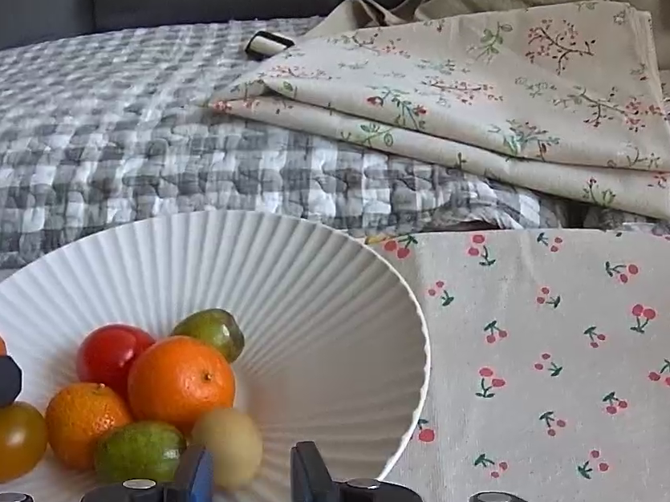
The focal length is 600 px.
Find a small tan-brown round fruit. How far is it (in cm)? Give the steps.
Position in the image: (222, 431)
Edge pixels: (210, 410), (251, 480)
Span in pixels = √((251 − 210)² + (480 − 410)²) = 81 px
True span ≈ 2.8 cm
Distance = focal length × true span / span in pixels = 600 × 2.8 / 81 = 20.7 cm
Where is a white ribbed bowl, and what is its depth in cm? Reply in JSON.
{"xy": [334, 366], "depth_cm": 23.8}
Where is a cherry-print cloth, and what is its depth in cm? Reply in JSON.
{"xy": [655, 390], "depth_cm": 21.5}
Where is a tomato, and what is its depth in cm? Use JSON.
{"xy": [111, 347], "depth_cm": 24.7}
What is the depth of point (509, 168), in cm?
32.0
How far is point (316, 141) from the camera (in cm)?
36.1
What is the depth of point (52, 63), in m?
0.67
